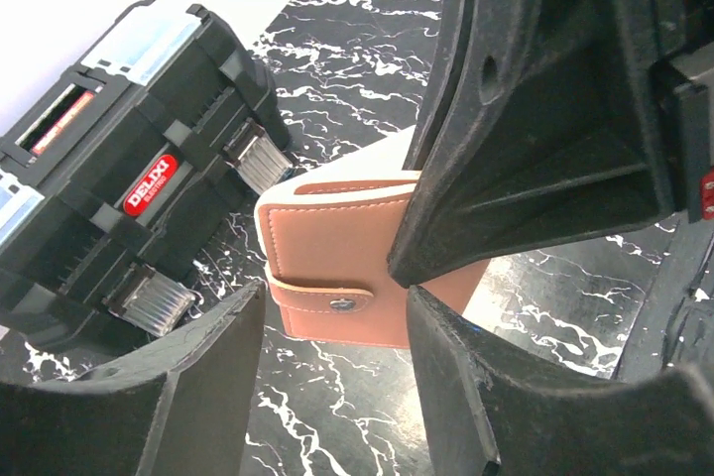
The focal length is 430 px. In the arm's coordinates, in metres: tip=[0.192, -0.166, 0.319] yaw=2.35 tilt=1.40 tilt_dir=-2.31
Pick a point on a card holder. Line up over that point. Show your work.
Card holder: pixel (327, 217)
Going straight down, the gripper lands at: (336, 297)
Offset right in the picture ≈ 0.007 m (measured in the arm's xy plane; from this camera angle, the point appears left of the landing spot)
Offset up in the picture ≈ 0.011 m
Picture right, in the arm's axes = (cos(yaw), sin(yaw)) = (cos(2.35), sin(2.35)) = (-0.703, 0.711)
Picture up, in the arm's axes = (-sin(yaw), cos(yaw)) = (-0.711, -0.703)
Move = offset right * picture right + offset up * picture up = 0.007 * (-0.703, 0.711) + 0.011 * (-0.711, -0.703) = (-0.013, -0.003) m
New position = tip + move = (0.192, -0.166) + (-0.013, -0.003) = (0.179, -0.169) m
Length of the move = sqrt((-0.013)^2 + (-0.003)^2) = 0.013 m
Lined up before moving (within 0.02 m)? 0.013 < 0.02, so yes
